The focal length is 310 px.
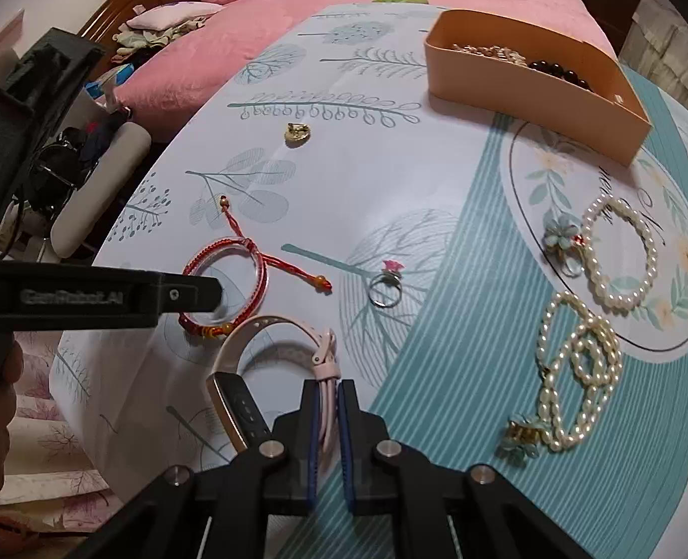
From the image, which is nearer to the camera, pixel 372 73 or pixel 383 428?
pixel 383 428

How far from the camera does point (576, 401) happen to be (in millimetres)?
110

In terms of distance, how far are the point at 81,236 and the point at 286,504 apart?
39.01 inches

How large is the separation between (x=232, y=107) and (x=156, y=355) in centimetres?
24.2

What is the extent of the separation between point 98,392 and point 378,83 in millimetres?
340

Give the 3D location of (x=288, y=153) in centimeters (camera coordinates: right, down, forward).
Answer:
(-3.9, -9.3, 20.9)

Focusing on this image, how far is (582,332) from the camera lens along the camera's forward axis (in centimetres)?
11.9

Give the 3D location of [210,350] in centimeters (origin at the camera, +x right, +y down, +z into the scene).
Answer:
(-7.7, 4.0, 16.1)

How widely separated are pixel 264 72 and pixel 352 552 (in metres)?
0.419

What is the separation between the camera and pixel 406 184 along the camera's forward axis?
0.578 feet

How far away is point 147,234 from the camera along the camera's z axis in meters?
0.215

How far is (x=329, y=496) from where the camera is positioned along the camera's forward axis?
0.388 ft

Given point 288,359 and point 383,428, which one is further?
point 288,359

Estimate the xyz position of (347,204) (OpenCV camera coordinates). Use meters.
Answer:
(0.002, -0.045, 0.179)

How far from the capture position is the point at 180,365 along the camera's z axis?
161 mm

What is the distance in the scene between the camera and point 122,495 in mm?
132

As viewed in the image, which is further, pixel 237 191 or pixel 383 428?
pixel 237 191

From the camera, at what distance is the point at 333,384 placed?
12.3 cm

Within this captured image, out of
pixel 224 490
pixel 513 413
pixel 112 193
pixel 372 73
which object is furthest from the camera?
pixel 112 193

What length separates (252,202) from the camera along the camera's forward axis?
197 mm

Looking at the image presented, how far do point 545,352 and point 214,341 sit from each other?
0.581ft

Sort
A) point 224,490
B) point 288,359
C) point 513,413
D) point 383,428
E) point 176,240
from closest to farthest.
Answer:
1. point 224,490
2. point 383,428
3. point 513,413
4. point 288,359
5. point 176,240

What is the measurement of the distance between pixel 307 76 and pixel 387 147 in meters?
0.145
